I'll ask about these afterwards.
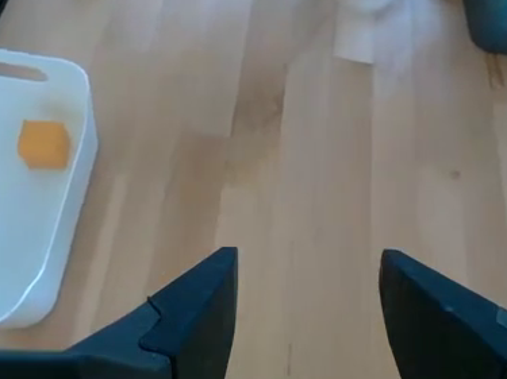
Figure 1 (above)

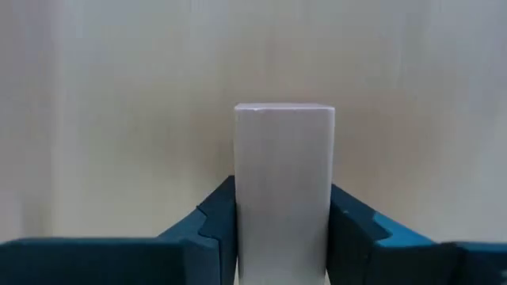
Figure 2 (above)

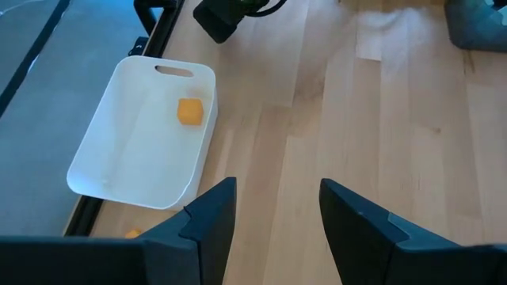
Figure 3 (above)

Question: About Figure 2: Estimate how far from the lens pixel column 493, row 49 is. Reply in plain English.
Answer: The z-distance from the camera to pixel column 493, row 49 is 4.1 inches.

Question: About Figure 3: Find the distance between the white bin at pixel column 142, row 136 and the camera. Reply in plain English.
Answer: The white bin at pixel column 142, row 136 is at a depth of 16.0 inches.

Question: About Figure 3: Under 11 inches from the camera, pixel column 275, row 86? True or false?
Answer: False

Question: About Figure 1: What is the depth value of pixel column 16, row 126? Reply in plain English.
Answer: The distance from the camera to pixel column 16, row 126 is 15.5 inches.

